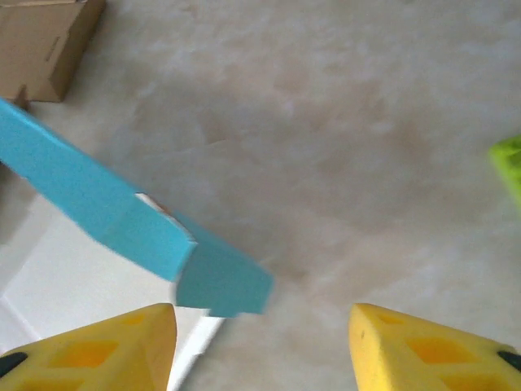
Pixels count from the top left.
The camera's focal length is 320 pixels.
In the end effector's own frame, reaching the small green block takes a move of 163 mm right, 7 mm up and 133 mm forward.
